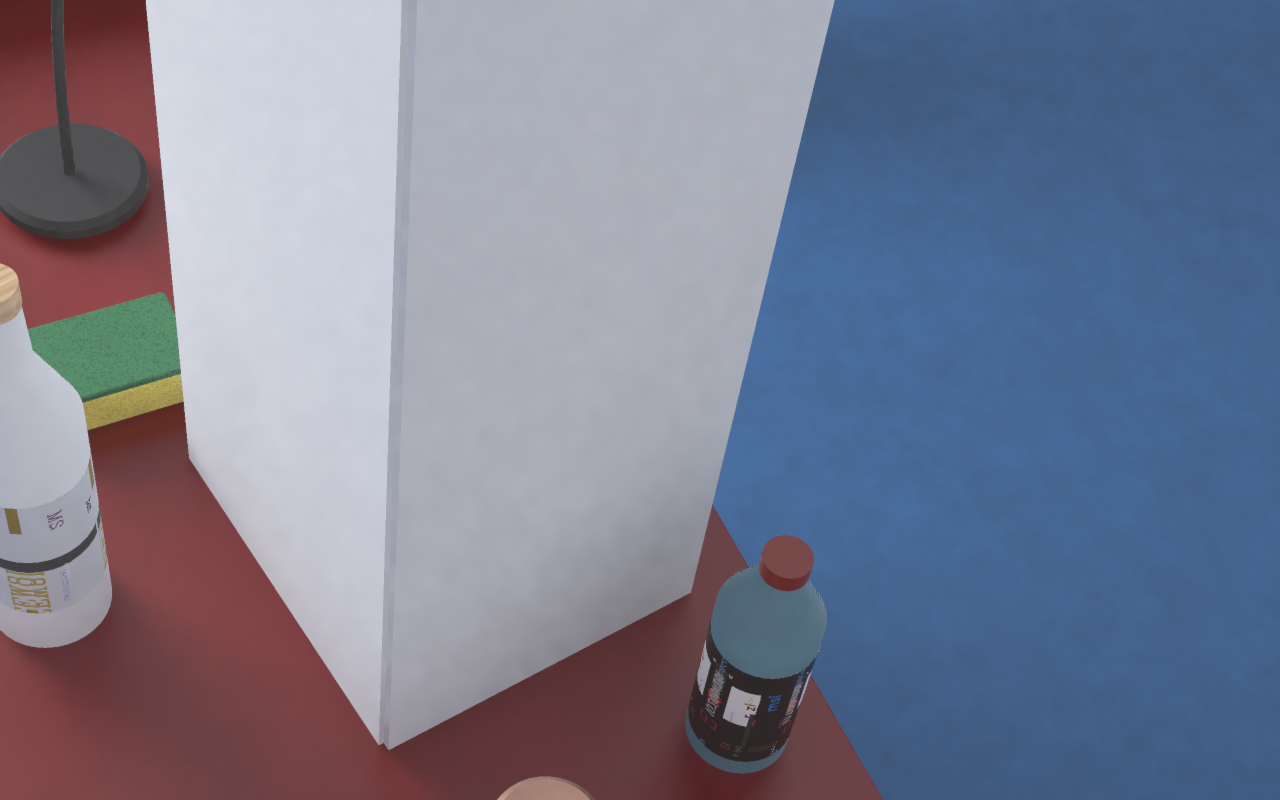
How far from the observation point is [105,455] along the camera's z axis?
1.375m

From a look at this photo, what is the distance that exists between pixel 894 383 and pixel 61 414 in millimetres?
1660

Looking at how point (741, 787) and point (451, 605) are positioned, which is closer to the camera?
point (451, 605)

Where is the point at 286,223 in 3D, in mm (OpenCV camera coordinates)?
(-179, -89, 1022)

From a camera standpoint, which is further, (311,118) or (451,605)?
(451,605)

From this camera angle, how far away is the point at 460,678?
124.7 cm

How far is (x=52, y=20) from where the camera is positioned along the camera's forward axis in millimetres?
1392

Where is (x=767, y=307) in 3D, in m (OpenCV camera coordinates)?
(0.172, -0.125, 2.721)

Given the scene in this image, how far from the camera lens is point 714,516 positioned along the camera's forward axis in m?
1.402

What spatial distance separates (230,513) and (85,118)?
40.6 cm

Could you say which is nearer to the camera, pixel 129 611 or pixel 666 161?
pixel 666 161

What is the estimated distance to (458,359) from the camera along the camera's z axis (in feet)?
3.264

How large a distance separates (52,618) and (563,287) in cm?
45.3

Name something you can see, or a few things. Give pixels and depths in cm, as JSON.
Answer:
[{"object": "bottle", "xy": [757, 659], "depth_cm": 117.5}]

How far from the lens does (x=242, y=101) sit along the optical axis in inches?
39.61

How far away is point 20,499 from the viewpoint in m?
1.155

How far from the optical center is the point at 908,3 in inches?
124.47

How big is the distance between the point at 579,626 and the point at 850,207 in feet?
5.430
